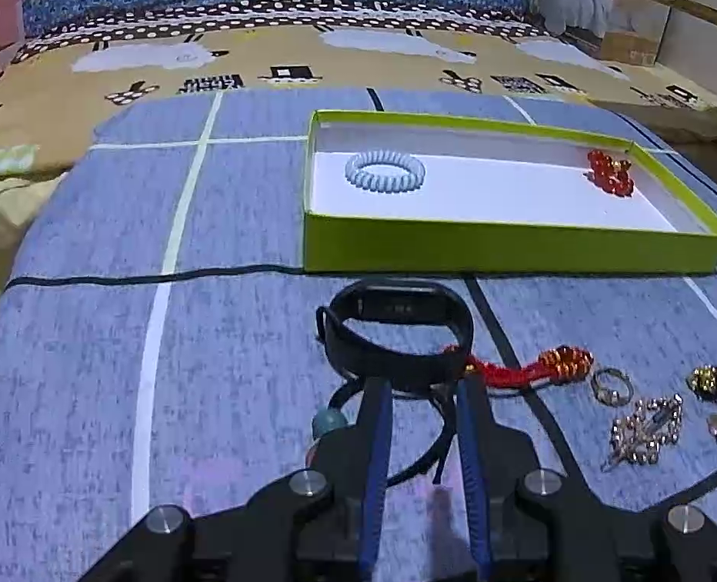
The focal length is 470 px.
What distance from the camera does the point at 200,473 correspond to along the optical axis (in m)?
0.153

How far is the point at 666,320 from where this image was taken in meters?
0.226

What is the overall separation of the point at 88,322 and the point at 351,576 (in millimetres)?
187

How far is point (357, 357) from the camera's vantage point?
0.606 feet

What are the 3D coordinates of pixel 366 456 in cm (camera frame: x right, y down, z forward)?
(0.1, 3.3, 9.0)

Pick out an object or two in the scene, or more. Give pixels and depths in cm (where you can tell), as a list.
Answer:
- green-rimmed white tray (505, 255): 23.8 cm
- red knot charm (513, 377): 19.0 cm
- gold brooch (708, 380): 18.2 cm
- ring (611, 384)
- black wristband (397, 332): 21.4 cm
- gold chain (648, 429)

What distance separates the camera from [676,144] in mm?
669

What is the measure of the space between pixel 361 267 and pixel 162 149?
0.213 metres

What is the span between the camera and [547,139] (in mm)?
353

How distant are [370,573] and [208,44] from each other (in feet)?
3.371

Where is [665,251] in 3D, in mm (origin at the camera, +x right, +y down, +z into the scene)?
(185, -23, 244)

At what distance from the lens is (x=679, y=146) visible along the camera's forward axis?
2.200 feet

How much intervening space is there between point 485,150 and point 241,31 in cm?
87.0

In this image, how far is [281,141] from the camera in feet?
1.183

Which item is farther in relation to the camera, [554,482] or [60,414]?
[60,414]

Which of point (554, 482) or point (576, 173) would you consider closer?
point (554, 482)

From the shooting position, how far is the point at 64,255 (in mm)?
235

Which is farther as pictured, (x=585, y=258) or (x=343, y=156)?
(x=343, y=156)
